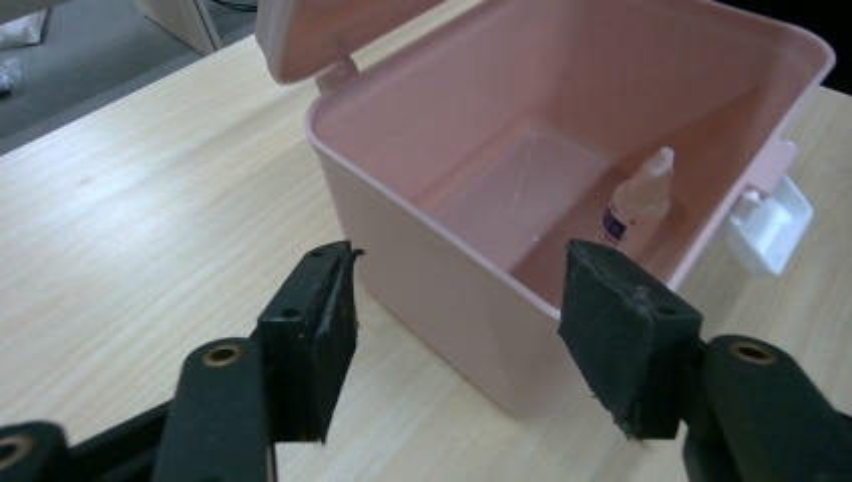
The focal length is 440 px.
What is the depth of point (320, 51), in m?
0.190
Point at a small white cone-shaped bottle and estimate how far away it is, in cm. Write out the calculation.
Pixel: (637, 209)
Edge pixels: (619, 187), (666, 210)
Span in pixels = √((666 − 619)² + (210 − 187)²) = 52 px
True span ≈ 2.9 cm
Depth = focal length × true span ÷ span in pixels = 440 × 2.9 ÷ 52 = 24.5 cm
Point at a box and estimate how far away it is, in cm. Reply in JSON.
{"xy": [481, 139], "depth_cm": 32.3}
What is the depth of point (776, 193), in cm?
17.5
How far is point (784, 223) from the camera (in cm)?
17.4
